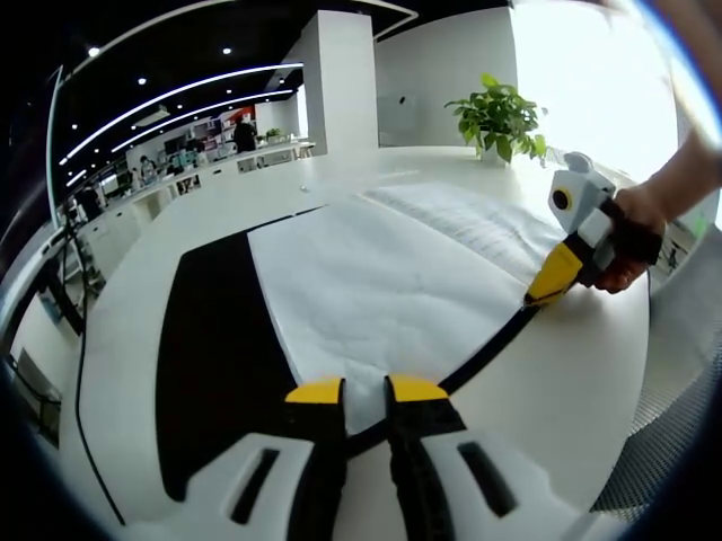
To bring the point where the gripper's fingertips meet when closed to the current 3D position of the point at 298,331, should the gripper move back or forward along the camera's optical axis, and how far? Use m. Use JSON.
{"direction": "forward", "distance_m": 0.040}

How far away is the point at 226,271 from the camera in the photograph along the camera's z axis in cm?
23.1

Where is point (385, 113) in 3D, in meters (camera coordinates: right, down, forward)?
(0.326, -2.435, 3.097)

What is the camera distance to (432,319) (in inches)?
6.05

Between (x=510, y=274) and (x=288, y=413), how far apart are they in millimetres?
195

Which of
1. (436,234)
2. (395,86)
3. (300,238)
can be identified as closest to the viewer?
(436,234)

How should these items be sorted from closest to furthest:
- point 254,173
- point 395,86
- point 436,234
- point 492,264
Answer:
point 492,264
point 436,234
point 254,173
point 395,86

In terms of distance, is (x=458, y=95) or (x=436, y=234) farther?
(x=458, y=95)

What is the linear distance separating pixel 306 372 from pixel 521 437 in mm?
130

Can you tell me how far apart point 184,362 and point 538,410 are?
0.239 meters

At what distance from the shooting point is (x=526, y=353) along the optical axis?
12.6 centimetres

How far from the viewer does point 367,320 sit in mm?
159

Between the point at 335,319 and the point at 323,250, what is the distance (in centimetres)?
9.8

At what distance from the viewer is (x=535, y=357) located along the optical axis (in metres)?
0.121

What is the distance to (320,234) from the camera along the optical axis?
0.272 metres

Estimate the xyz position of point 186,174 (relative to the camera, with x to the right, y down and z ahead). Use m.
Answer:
(-1.876, -1.018, 1.841)

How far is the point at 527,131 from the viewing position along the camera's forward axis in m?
0.558

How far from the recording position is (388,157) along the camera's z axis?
79.8 cm

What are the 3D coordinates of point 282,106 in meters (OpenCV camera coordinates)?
(-2.257, -4.538, 5.156)

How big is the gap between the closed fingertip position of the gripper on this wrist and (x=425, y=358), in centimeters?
3.7

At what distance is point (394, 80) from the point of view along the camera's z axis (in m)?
2.724

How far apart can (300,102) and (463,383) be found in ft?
23.191

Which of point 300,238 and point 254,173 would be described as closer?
point 300,238

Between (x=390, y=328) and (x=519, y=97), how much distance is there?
0.970 m

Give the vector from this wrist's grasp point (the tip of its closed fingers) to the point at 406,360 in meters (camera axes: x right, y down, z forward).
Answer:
(0.021, -0.006, 0.016)

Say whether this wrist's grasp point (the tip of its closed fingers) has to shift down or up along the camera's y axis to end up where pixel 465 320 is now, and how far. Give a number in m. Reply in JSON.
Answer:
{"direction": "up", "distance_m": 0.024}

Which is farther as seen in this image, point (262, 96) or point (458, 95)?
point (262, 96)
